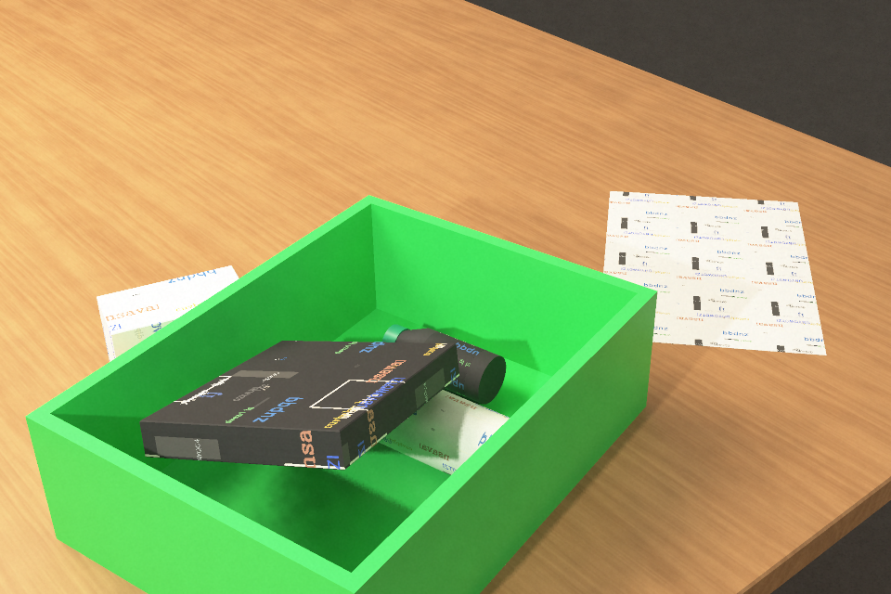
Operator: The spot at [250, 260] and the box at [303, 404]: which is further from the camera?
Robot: The spot at [250, 260].
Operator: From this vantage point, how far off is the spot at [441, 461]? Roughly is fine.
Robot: 955 millimetres.
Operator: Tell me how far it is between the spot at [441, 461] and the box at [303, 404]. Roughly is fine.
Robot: 149 millimetres.
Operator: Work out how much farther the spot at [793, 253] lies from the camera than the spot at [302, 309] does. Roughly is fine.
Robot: 186 millimetres.
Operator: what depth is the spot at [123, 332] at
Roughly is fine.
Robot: 1038 millimetres.
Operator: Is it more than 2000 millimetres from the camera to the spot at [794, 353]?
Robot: No.
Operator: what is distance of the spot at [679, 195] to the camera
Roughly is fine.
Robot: 1383 millimetres.
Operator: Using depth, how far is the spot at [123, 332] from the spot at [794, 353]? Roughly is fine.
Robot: 605 millimetres.
